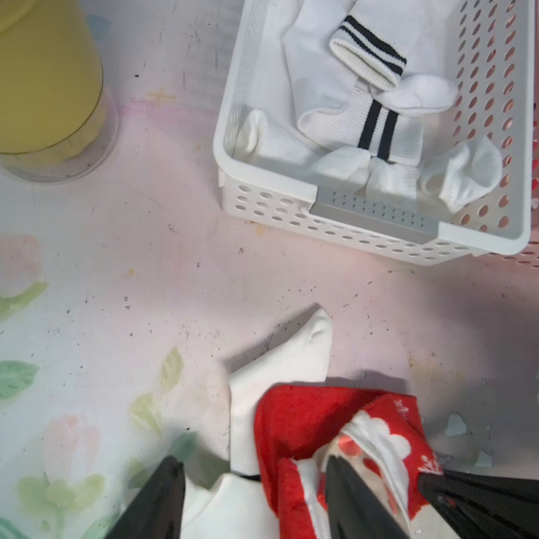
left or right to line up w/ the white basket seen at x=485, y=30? right
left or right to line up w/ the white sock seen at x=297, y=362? right
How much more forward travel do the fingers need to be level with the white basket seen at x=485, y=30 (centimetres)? 28 cm
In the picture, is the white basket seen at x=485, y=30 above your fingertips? yes
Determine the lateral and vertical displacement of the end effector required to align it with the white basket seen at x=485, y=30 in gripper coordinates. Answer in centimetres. right by 21 cm, up by 16 cm
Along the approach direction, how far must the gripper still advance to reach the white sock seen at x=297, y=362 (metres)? 0.13 m
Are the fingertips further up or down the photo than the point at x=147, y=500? up
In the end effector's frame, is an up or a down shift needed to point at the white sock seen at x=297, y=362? down
